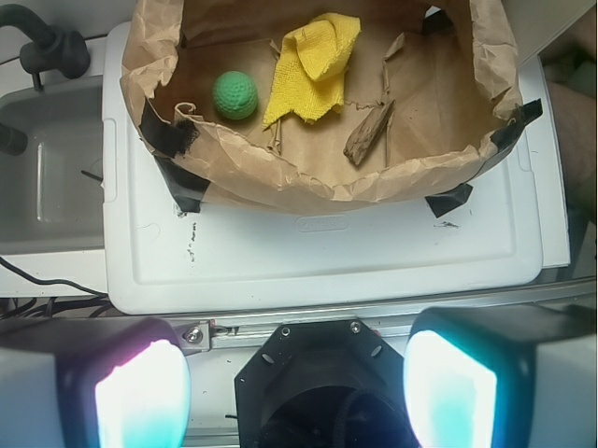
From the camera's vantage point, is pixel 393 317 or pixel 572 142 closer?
pixel 393 317

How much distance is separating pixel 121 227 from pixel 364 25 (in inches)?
11.99

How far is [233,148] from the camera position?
0.535ft

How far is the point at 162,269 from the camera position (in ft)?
0.932

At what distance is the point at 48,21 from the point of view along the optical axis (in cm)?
28.7

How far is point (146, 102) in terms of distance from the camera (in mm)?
162

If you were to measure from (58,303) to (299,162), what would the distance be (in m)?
0.278

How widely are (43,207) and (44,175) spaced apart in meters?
0.040

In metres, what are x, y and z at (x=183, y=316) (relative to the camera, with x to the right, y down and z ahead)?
(-0.093, 0.082, 0.283)

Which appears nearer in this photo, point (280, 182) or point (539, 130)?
point (280, 182)

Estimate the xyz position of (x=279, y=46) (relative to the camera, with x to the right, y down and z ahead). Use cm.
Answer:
(-0.4, -17.5, 29.0)

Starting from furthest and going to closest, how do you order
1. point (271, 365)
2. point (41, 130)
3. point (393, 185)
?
point (41, 130) → point (271, 365) → point (393, 185)

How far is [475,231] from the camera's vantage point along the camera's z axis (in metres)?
0.277

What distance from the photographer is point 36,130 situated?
0.359 m

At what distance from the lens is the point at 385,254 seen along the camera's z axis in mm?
278

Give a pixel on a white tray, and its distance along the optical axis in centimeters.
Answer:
[318,262], 27.9 centimeters

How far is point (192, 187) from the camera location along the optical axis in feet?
0.670

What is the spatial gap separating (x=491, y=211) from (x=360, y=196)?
0.645ft
